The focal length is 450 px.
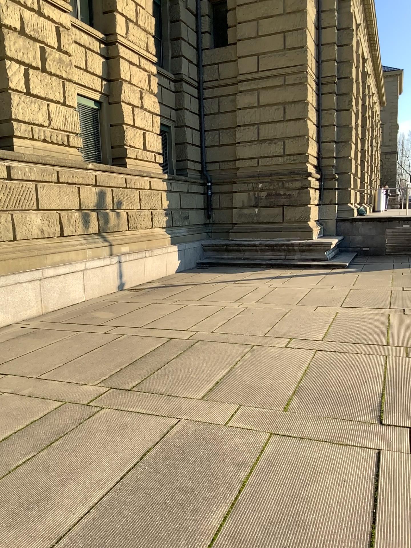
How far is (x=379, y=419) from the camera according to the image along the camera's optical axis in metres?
3.42

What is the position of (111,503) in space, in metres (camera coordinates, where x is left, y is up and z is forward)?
(0.53, -1.33, 2.57)

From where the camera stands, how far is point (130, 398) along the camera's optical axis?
403cm

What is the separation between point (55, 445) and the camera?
10.7ft

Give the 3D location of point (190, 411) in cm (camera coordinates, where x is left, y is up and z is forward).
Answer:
(12, -118, 375)

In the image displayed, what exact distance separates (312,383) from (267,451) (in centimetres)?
128

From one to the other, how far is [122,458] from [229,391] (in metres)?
1.33

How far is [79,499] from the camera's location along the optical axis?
2629 millimetres

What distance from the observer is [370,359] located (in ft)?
15.3

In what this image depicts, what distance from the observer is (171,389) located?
4.20m

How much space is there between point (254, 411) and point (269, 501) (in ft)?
3.79

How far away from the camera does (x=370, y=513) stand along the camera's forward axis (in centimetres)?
240

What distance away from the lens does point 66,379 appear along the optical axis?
445 cm

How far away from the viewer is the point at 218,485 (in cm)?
269

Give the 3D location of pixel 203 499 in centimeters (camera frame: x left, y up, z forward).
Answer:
(1, -131, 258)
